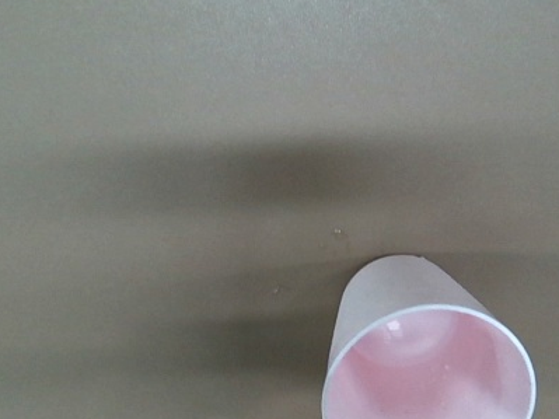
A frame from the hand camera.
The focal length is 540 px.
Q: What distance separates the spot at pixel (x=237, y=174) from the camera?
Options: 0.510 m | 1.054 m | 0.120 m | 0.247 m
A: 0.247 m
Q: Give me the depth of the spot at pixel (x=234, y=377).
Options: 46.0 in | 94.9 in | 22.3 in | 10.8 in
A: 10.8 in
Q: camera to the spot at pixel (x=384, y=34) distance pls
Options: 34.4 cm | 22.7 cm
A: 22.7 cm
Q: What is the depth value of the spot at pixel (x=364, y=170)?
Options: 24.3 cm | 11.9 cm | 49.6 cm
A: 24.3 cm
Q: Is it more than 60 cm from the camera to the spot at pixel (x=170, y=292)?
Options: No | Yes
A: No
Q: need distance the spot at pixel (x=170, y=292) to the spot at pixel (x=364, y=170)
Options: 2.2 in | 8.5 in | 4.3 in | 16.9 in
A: 4.3 in
